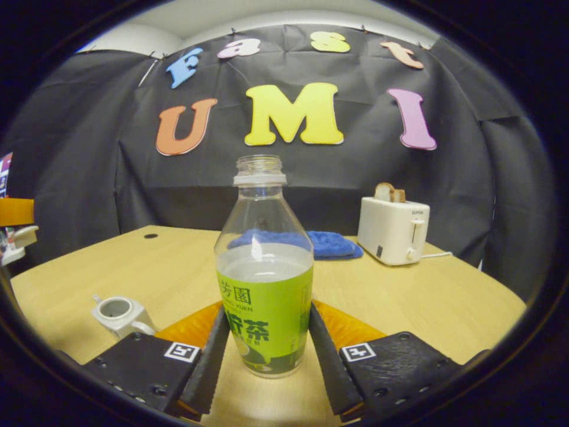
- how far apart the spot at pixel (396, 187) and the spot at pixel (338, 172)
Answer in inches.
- 8.7 inches
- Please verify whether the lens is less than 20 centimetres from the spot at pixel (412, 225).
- No
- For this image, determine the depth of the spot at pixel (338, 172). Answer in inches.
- 24.2 inches
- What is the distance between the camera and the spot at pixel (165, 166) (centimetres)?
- 75.5 centimetres
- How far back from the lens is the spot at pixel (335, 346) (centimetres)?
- 7.0 centimetres
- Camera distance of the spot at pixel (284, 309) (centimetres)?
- 9.0 centimetres
